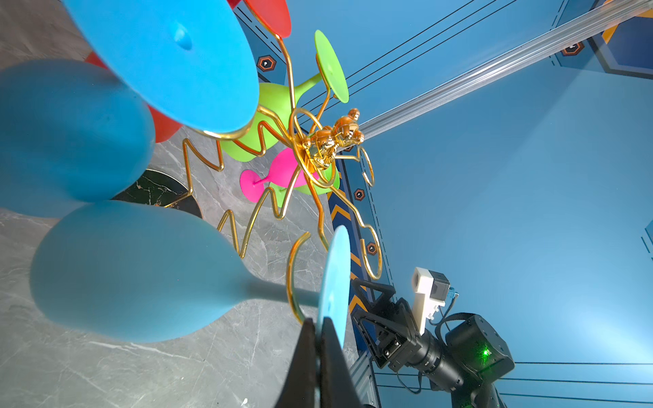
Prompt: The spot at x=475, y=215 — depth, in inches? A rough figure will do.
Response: The depth is 27 inches.

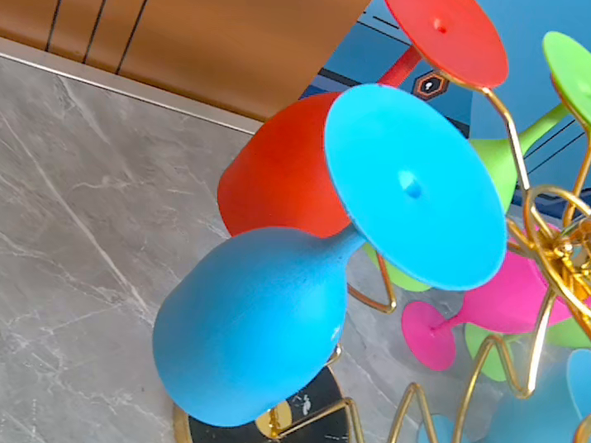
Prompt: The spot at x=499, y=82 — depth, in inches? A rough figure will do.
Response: The depth is 10 inches.

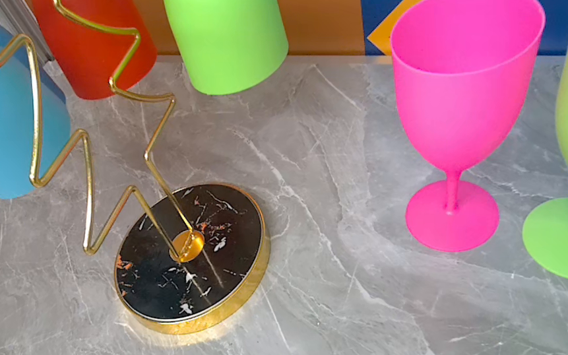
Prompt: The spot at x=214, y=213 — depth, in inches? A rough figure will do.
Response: The depth is 17 inches.

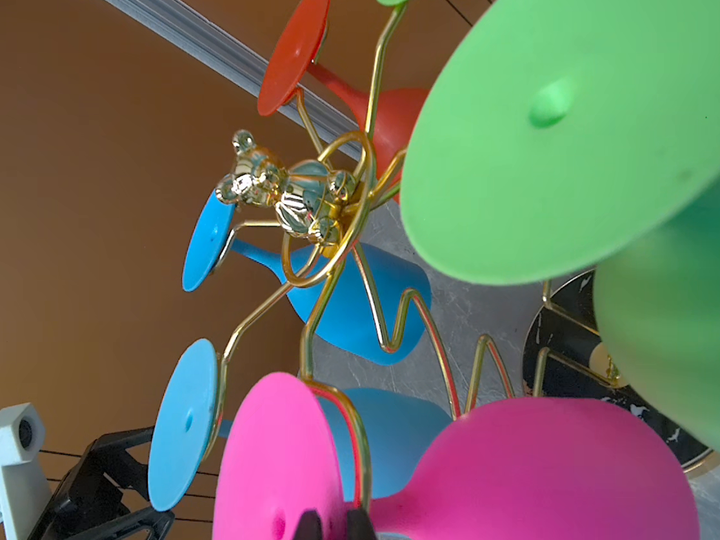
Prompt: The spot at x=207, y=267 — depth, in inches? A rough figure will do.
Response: The depth is 10 inches.

